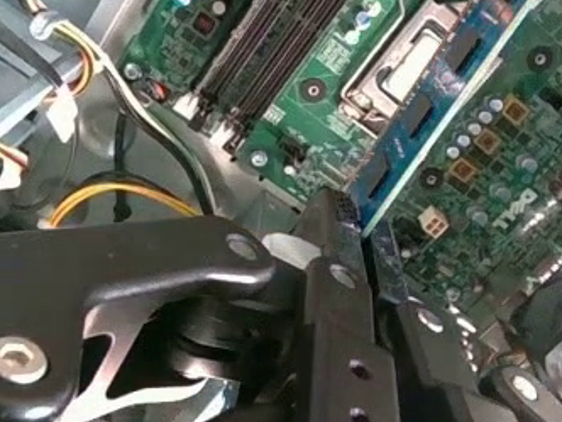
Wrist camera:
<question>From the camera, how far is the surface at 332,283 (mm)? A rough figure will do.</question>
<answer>120 millimetres</answer>
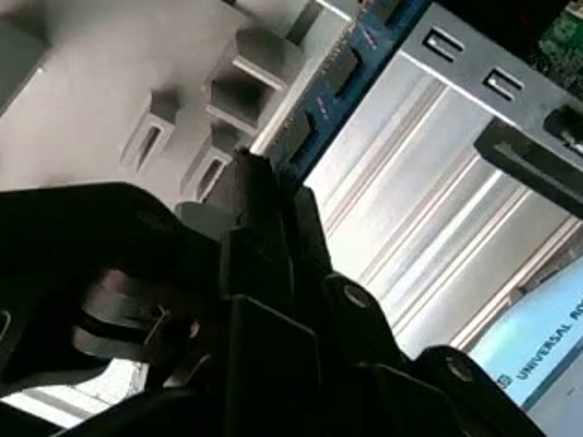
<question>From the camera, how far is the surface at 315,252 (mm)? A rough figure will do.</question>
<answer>143 millimetres</answer>
